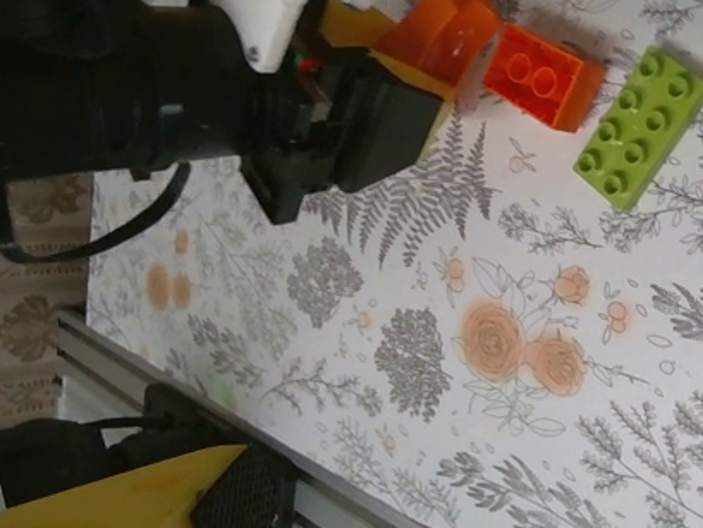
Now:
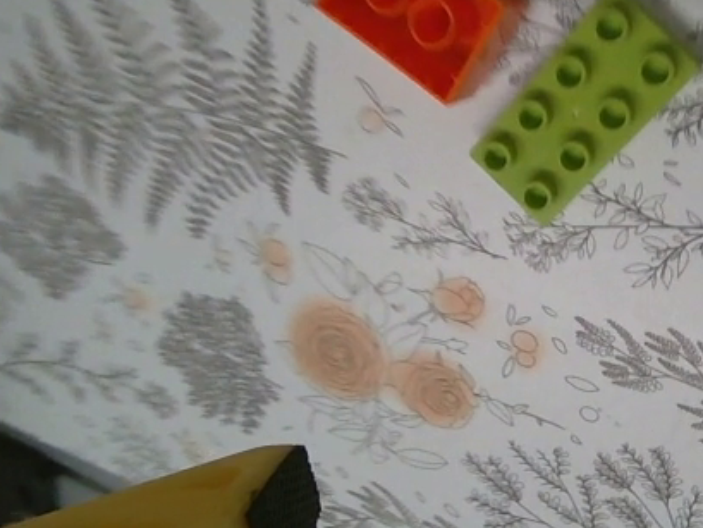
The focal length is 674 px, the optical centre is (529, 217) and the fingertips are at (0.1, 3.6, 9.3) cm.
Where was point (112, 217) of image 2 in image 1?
[358, 260]
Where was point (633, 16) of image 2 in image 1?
[663, 60]
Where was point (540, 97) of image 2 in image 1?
[611, 120]
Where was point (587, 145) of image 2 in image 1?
[641, 145]
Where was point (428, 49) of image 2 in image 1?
[542, 97]
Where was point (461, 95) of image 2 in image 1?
[565, 127]
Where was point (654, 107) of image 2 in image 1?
[683, 116]
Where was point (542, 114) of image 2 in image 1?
[612, 131]
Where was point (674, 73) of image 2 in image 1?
[689, 88]
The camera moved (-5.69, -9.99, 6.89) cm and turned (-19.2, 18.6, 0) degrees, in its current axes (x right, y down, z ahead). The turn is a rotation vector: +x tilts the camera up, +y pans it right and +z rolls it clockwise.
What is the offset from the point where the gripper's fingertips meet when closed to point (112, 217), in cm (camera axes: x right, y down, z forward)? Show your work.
Same point in image 1: (358, 260)
Lens distortion: small
With the camera's turn undone = (358, 260) rotated by (19.2, -18.6, 0) degrees = (79, 16)
Shift in y = 16 - 217 = -201 px
Pixels from centre = 16 - 217 = -201 px
Depth = (focal length * move down - pixels from centre * move ahead) / shift = (674 * (-9.99) - (-201) * 6.89) / (-201) = (-6733.26 - (-1384.89)) / (-201) = -5348.37 / (-201) = 26.6 cm
Right of the camera ~ -16.7 cm
Down from the camera ~ 0.0 cm
From the fingertips = (right, down, depth) - fingertips = (-16.7, 0.0, 26.6) - (0.1, 3.6, 9.3) = (-16.8, -3.6, 17.3) cm
Between the fingers? no
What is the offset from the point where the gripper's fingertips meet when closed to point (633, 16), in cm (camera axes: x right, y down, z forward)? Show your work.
Same point in image 1: (663, 60)
Lens distortion: small
With the camera's turn undone = (663, 60) rotated by (19.2, -18.6, 0) degrees = (443, -207)
Shift in y = -207 - 16 = -223 px
Pixels from centre = -207 - 217 = -424 px
Depth = (focal length * move down - pixels from centre * move ahead) / shift = (674 * (-9.99) - (-424) * 6.89) / (-223) = (-6733.26 - (-2921.36)) / (-223) = -3811.9 / (-223) = 17.1 cm
Right of the camera = (x - centre x) * depth / focal length = (633 - 529) * 17.1 / 674 = 2.6 cm
Down from the camera = (y - centre y) * depth / focal length = (16 - 217) * 17.1 / 674 = -5.1 cm
From the fingertips = (right, down, depth) - fingertips = (2.6, -5.1, 17.1) - (0.1, 3.6, 9.3) = (2.5, -8.7, 7.8) cm
Between the fingers? no
